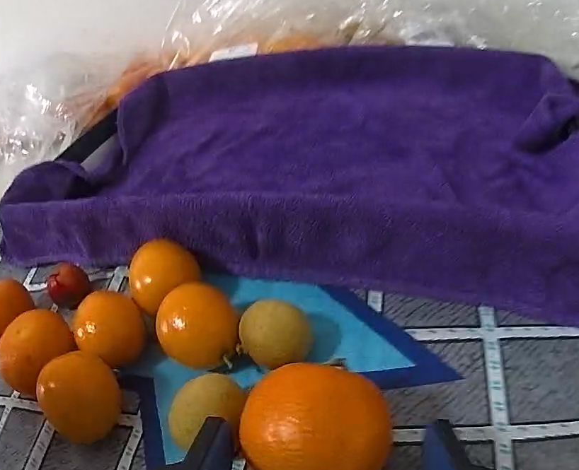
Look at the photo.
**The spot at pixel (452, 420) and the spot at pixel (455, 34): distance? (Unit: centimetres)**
Straight line: 30.0 centimetres.

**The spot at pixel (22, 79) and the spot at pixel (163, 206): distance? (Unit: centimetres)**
Straight line: 36.1 centimetres.

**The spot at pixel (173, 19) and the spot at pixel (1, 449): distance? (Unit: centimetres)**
Straight line: 41.1 centimetres.

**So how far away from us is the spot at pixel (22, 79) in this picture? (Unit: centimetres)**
39.6 centimetres or so.

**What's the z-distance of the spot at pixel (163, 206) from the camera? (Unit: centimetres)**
Looks like 18.5 centimetres.

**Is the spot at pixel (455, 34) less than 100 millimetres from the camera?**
Nope

